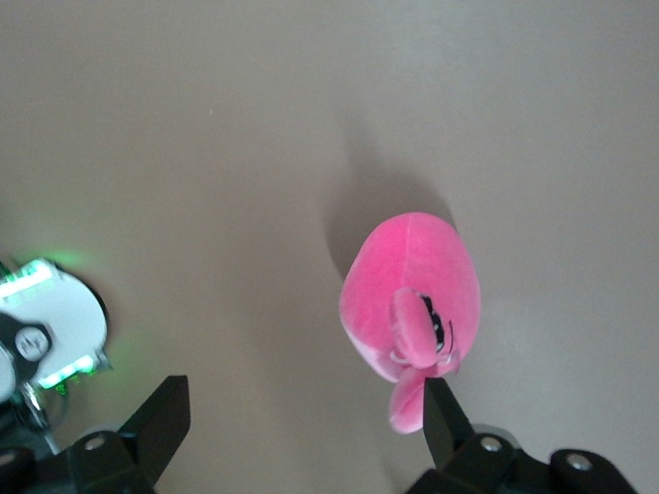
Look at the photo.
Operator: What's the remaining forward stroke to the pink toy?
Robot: Roughly 5.6 inches.
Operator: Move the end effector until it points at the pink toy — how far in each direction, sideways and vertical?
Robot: 2.7 inches right, then 0.6 inches up.
